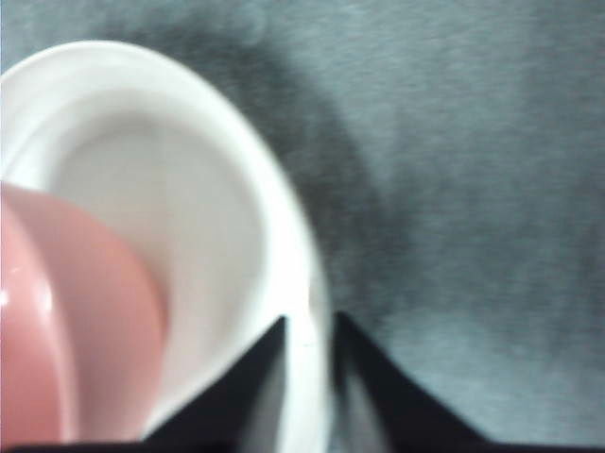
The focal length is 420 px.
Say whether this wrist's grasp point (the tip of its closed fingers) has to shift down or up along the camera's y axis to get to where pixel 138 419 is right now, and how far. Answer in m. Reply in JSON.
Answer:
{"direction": "down", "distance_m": 0.043}

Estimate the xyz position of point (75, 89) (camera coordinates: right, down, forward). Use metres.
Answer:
(-0.094, -0.054, 0.171)

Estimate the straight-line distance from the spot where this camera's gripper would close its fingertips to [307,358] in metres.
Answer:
0.021

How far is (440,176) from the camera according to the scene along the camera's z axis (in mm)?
129

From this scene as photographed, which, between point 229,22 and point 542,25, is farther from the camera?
point 229,22

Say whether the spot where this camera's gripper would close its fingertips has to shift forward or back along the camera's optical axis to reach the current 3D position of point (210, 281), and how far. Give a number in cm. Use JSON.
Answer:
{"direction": "forward", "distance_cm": 3.6}

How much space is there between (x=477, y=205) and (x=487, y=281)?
0.023m

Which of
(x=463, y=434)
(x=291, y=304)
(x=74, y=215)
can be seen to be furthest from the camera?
(x=74, y=215)

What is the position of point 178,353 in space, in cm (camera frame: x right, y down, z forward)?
(-5.1, 5.0, 16.5)

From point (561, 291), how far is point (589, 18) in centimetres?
7.4

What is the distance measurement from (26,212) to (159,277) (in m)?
0.054

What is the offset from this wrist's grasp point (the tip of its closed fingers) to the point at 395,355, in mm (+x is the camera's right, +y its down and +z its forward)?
(26, 12, 12)

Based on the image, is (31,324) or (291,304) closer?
(291,304)

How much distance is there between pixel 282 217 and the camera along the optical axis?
0.469 feet

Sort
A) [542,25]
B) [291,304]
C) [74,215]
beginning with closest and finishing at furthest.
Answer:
[542,25]
[291,304]
[74,215]

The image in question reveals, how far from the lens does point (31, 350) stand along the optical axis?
0.567ft

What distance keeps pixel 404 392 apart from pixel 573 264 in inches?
2.69

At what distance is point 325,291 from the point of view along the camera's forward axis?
14.3 centimetres

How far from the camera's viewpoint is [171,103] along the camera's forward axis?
0.514 feet

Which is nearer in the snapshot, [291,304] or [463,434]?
[463,434]

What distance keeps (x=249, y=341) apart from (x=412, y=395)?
0.085 m

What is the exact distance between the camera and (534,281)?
0.394ft

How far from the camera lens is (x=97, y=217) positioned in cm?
18.1

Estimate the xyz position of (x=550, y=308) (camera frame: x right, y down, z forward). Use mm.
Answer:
(67, 23, 119)

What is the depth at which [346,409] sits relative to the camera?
10.5 cm

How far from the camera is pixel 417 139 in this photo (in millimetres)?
131

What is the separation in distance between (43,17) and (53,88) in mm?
50
